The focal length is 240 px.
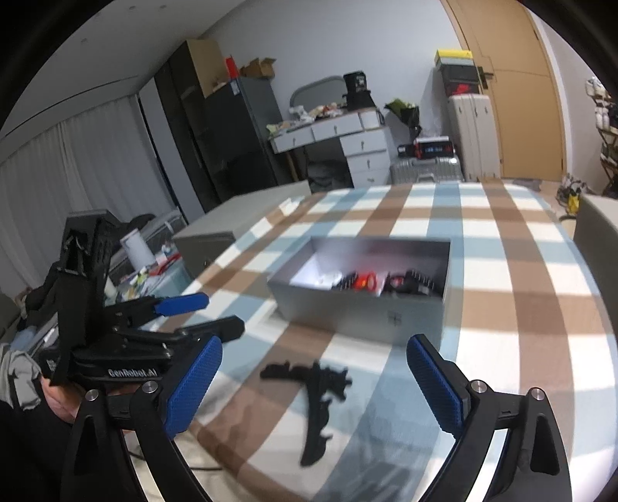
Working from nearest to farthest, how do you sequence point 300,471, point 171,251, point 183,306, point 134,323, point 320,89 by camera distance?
point 300,471 → point 134,323 → point 183,306 → point 171,251 → point 320,89

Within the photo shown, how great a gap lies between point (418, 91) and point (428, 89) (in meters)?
0.094

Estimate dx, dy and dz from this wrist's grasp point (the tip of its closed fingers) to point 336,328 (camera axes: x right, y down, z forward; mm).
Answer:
(20, 24, 109)

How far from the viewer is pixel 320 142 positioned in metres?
2.044

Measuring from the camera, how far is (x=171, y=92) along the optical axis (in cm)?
182.4

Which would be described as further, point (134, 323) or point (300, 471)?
point (134, 323)

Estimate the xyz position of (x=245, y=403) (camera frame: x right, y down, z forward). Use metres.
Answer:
(-0.068, 0.131, 0.197)

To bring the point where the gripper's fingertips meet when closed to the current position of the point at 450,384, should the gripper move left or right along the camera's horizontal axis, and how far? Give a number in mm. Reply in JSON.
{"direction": "right", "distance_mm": 47}

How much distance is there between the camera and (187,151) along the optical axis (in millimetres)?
2281

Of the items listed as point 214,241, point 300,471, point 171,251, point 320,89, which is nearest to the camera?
point 300,471

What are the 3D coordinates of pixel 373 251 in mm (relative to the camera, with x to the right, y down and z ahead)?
(68, -20, 275)

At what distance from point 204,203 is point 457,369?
311.3 centimetres

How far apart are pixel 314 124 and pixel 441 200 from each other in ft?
4.914

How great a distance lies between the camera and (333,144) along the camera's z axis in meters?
2.001

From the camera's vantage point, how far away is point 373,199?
55.9 centimetres

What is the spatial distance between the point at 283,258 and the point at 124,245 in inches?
43.26

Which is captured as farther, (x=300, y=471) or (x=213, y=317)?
(x=213, y=317)

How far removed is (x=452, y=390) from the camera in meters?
0.066

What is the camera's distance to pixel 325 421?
0.536 ft

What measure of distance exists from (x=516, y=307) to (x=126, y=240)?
1436 millimetres

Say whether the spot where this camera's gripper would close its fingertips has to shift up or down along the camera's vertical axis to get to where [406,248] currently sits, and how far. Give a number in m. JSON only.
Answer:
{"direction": "up", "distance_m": 0.059}

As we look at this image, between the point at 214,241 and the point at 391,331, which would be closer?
the point at 391,331

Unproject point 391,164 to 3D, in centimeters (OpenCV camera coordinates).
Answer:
(49.2, -67.3, 138.2)

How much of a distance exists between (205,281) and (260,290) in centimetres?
16.3

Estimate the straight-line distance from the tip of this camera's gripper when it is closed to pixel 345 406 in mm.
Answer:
91

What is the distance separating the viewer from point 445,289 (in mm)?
160

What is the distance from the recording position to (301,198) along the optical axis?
0.714 m
